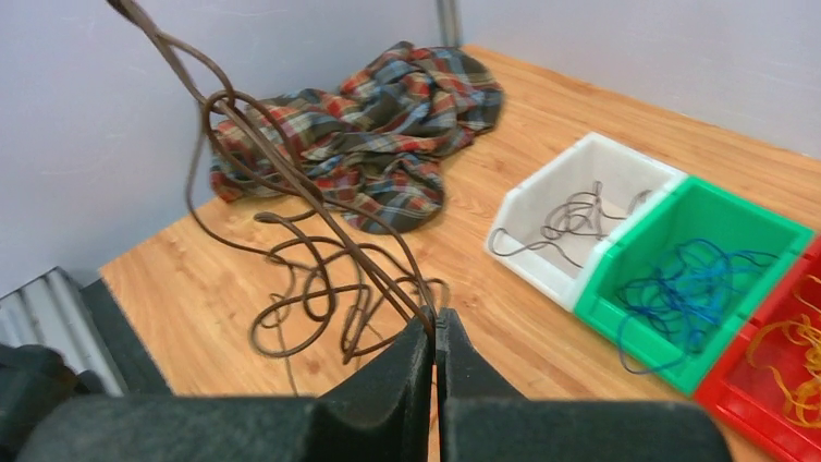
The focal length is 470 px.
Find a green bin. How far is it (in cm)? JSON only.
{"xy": [642, 339], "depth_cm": 39.8}
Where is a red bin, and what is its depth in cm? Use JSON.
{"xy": [784, 459], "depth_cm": 33.7}
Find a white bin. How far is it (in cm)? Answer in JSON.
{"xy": [541, 271], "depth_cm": 46.1}
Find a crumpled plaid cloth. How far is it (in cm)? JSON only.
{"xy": [370, 120], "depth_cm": 62.2}
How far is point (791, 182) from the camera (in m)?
0.551
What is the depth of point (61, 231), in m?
0.597
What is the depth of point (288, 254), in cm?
57.7
